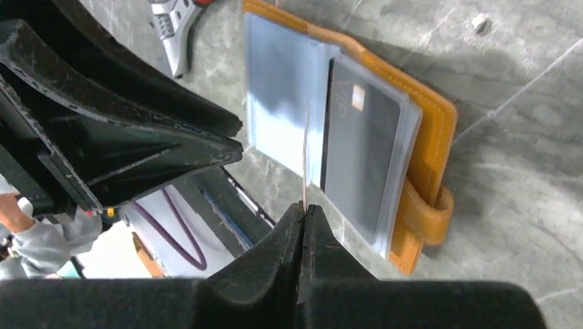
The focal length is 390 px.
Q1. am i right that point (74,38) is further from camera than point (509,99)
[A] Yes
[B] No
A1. A

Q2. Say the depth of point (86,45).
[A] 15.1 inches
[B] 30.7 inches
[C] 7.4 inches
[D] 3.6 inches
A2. C

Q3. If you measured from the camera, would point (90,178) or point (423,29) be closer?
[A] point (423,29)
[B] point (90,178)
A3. A

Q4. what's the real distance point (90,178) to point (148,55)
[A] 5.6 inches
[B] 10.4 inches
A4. B

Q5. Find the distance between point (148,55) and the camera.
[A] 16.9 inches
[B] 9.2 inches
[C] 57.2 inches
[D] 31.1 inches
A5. A

